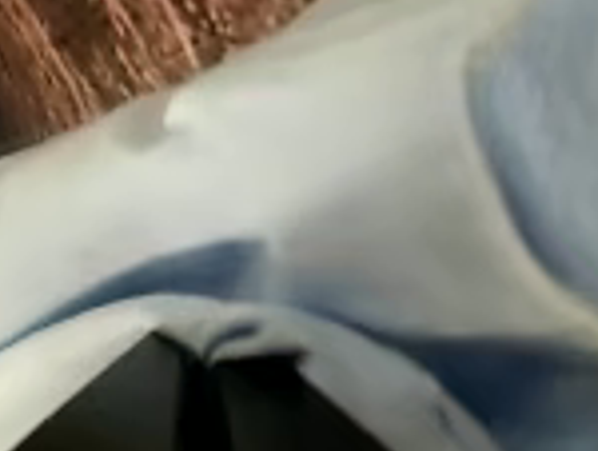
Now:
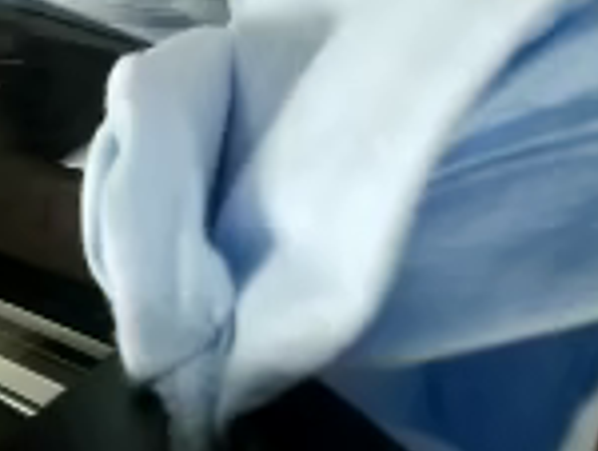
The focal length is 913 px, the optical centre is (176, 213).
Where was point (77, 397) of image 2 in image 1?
on the gripper
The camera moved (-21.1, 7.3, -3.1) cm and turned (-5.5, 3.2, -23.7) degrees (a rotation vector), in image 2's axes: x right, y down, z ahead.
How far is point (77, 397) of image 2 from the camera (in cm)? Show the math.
Same point in image 1: it moves with the camera, so can't triangulate
Depth ≈ 12.3 cm
